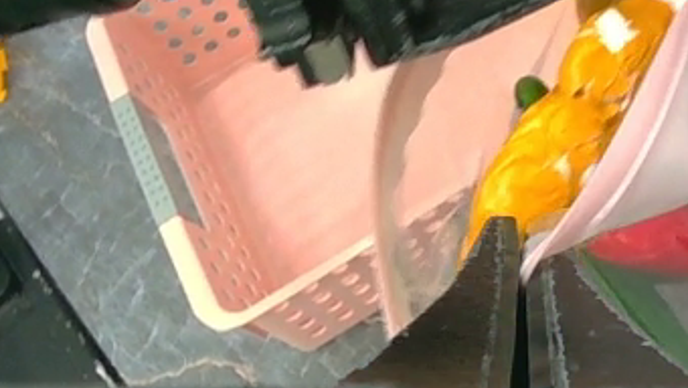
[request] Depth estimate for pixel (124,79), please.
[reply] Roughly 45.9 cm.
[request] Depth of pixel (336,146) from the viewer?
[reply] Roughly 49.9 cm.
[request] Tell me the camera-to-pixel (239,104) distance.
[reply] Roughly 53.5 cm.
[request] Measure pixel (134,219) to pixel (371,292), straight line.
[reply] Roughly 17.0 cm.
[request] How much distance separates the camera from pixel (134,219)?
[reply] Roughly 53.0 cm.
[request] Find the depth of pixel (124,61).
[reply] Roughly 47.6 cm.
